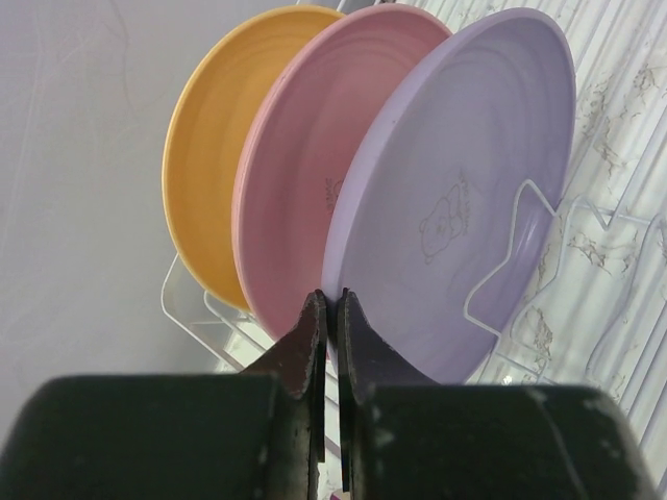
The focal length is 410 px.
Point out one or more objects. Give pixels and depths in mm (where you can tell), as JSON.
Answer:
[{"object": "rack", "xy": [513, 229]}, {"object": "lilac plate", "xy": [459, 209], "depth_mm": 188}, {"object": "pink plate", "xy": [302, 178], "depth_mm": 214}]

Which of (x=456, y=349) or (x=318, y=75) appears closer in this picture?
(x=318, y=75)

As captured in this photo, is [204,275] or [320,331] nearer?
[320,331]

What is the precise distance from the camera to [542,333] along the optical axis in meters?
0.27

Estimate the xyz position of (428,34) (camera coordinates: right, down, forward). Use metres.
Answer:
(0.048, -0.117, 0.219)

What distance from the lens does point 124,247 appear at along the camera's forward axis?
0.35 m

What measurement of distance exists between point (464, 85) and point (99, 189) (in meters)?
0.29

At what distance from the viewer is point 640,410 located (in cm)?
23.7

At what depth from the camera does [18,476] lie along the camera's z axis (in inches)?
1.16

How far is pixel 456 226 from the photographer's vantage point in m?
0.19

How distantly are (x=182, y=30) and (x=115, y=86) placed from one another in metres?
0.07

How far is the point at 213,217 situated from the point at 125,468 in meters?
0.24

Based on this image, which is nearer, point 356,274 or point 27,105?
point 356,274

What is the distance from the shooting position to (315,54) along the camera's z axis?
17.7cm

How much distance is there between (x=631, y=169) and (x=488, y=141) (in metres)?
0.15

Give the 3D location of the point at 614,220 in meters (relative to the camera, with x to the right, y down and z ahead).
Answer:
(0.182, -0.021, 0.267)

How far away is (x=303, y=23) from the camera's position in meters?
0.23

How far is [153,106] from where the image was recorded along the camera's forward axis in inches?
12.94
